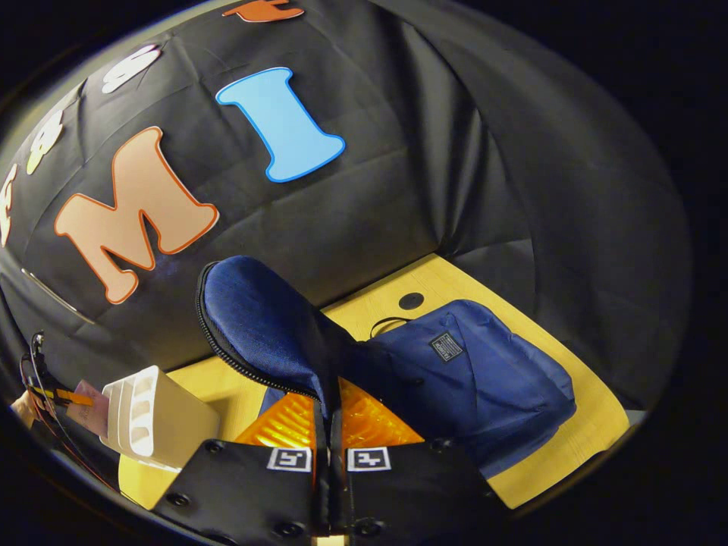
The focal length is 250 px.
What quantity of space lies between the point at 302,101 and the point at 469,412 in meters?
0.578

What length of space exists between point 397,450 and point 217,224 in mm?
441

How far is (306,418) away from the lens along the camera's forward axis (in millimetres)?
87

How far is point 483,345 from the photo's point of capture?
28.0 cm

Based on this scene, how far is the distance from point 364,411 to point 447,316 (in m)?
0.276

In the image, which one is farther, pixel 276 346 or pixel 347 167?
pixel 347 167

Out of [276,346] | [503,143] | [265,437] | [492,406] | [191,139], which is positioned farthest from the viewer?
[503,143]

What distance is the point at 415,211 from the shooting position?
50.2cm

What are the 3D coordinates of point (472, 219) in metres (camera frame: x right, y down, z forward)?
(0.277, -0.151, 0.554)

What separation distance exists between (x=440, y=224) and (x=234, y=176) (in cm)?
45.0

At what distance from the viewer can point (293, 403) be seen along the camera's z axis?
0.098 meters

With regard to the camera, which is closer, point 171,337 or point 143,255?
point 143,255

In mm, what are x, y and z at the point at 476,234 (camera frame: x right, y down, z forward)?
(296, -113, 579)

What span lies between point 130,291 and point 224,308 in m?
0.482

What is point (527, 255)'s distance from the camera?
552 mm

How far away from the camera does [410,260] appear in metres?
0.571

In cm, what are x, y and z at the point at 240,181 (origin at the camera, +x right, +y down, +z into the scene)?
(-20.6, -18.2, 34.9)

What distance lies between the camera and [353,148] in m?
0.391

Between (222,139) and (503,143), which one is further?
(503,143)

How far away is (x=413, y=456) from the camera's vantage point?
5.8 centimetres

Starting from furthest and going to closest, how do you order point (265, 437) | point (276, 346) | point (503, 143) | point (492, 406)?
1. point (503, 143)
2. point (492, 406)
3. point (276, 346)
4. point (265, 437)

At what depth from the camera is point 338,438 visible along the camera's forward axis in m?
0.075

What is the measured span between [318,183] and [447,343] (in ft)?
1.184
